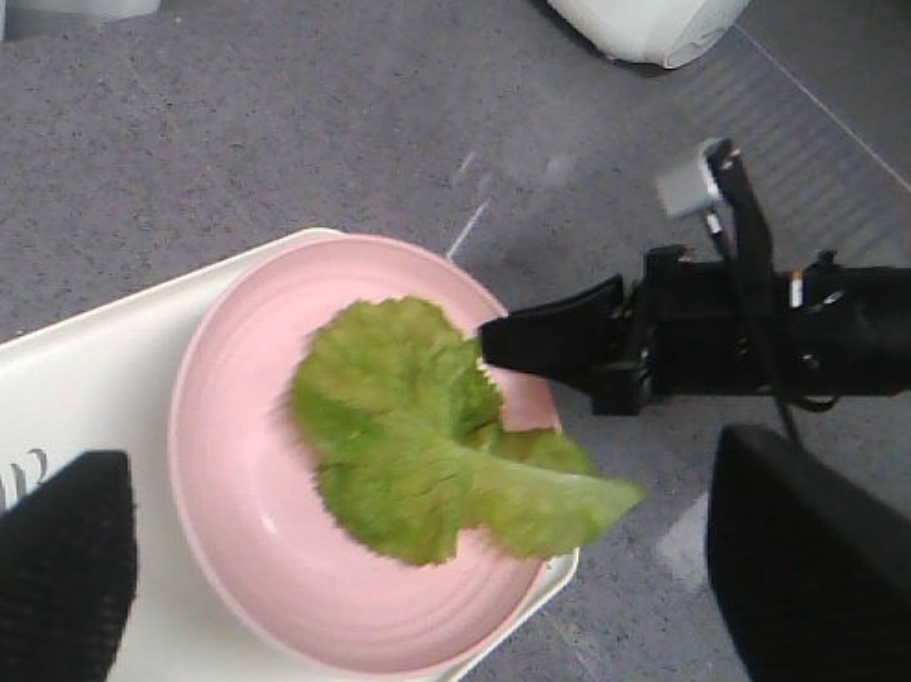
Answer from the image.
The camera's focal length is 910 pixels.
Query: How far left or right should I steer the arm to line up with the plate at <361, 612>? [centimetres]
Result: Looks like 2.2 centimetres to the left.
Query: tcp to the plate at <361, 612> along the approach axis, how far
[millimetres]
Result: 223 millimetres from the fingertips.
